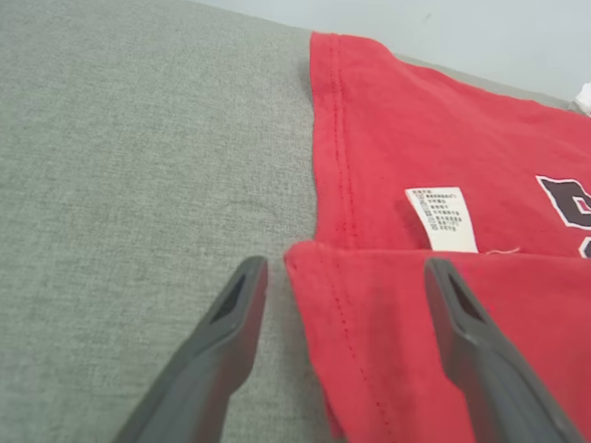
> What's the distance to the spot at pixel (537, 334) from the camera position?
5.5 in
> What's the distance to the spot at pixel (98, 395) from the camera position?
4.3 in
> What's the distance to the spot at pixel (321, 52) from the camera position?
9.4 in
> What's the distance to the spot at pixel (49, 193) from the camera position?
5.9 in
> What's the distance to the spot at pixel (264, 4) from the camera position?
19.3 in
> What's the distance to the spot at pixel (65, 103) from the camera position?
7.3 in
